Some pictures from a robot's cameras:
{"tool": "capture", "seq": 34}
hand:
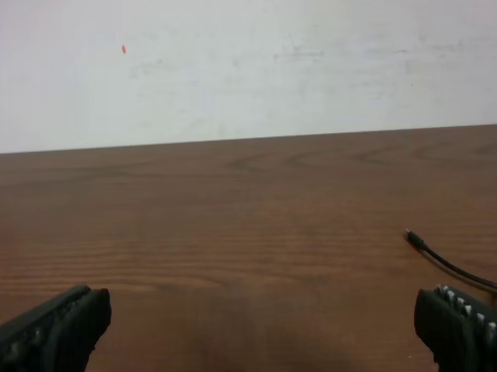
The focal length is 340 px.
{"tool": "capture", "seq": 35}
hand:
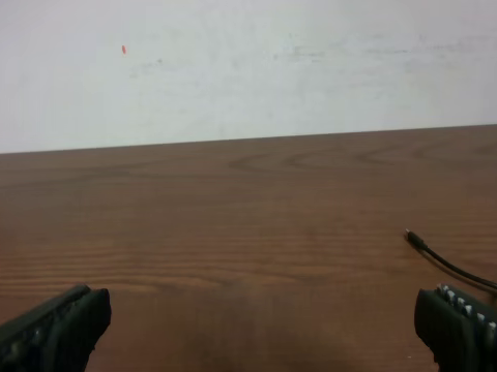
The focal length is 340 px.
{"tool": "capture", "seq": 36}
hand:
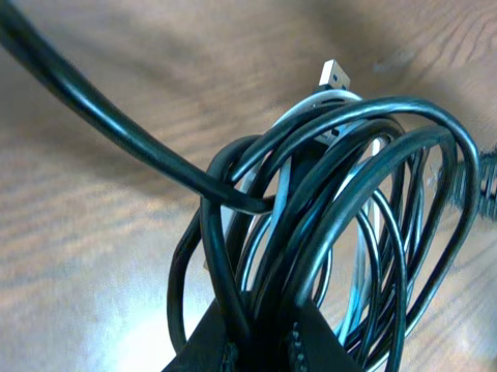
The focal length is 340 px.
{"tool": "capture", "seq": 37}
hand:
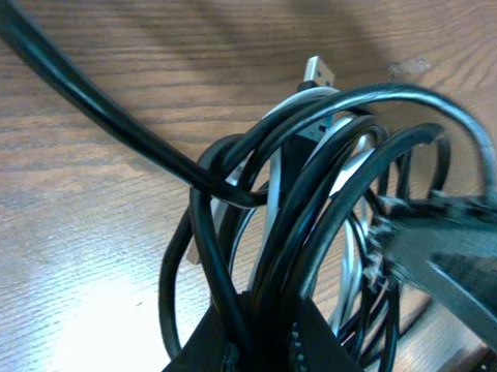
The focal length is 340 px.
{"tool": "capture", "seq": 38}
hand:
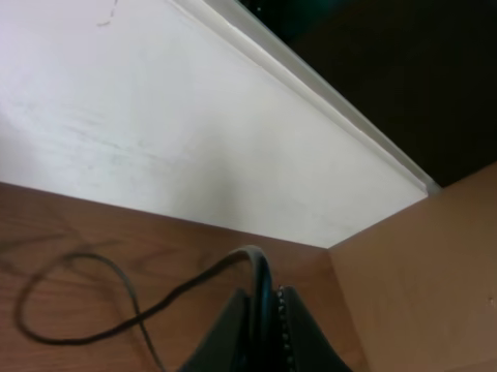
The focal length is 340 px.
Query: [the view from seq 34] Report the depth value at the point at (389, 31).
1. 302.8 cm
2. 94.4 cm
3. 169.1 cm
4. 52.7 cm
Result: 4
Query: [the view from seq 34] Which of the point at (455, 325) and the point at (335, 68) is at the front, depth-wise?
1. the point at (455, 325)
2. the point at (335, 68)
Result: 1
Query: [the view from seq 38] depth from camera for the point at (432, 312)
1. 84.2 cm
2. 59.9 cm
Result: 1
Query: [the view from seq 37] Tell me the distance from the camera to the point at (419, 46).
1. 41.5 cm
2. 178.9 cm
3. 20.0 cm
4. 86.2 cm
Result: 1
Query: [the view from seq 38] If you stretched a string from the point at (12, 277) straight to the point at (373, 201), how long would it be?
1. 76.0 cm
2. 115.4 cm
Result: 1
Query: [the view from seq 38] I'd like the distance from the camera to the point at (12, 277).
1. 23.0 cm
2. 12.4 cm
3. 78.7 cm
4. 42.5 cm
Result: 4
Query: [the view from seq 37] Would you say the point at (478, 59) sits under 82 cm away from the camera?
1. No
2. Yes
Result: 2
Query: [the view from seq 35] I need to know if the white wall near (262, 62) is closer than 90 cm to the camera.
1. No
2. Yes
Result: 2
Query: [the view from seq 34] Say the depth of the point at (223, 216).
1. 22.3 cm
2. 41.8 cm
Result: 2
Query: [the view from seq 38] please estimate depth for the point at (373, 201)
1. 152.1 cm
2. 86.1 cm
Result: 2
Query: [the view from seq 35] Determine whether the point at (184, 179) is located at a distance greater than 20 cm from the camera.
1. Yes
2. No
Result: 1
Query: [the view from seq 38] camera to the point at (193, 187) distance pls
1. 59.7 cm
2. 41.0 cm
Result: 1
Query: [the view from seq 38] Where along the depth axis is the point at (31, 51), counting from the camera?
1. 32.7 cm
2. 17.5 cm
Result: 1
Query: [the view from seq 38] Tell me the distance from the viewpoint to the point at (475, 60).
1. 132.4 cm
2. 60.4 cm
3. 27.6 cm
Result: 2
